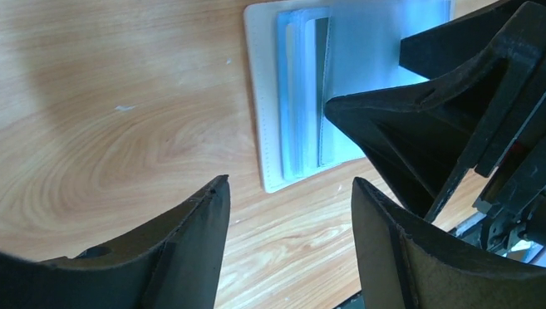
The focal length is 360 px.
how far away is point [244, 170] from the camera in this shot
Roughly 20.1 cm.
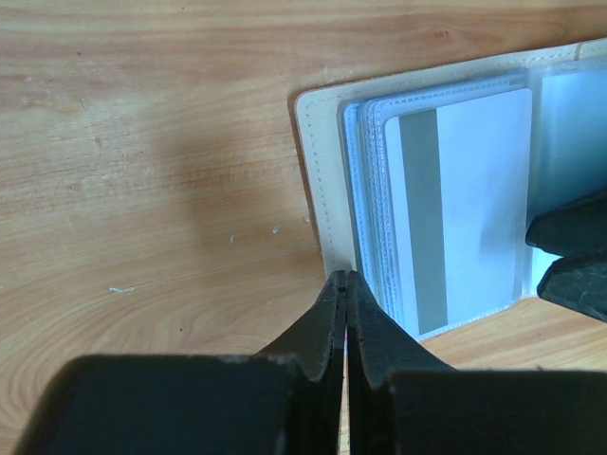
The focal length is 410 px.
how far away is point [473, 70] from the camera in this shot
Roughly 13.6 cm.
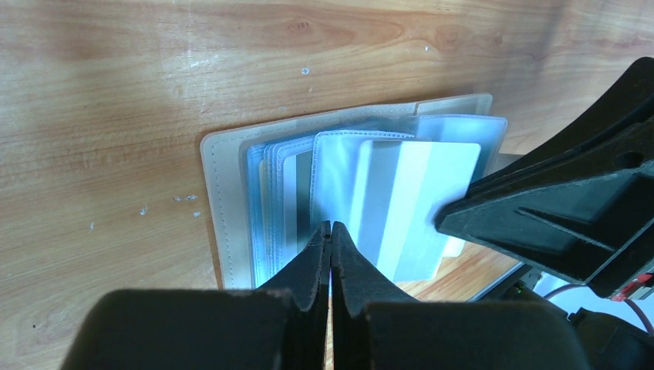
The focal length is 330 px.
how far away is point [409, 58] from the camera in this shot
Roughly 15.6 cm.
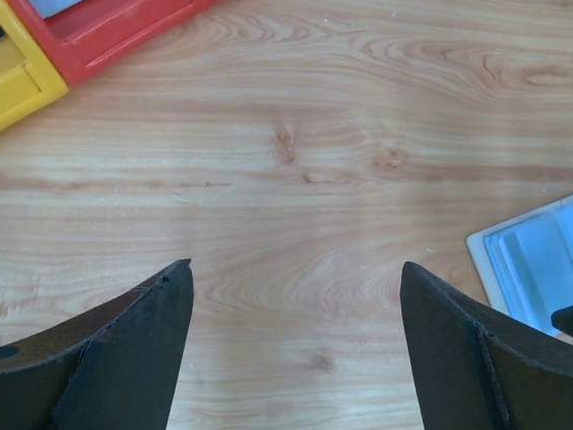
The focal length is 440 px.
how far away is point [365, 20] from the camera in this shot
Roughly 38.1 cm.
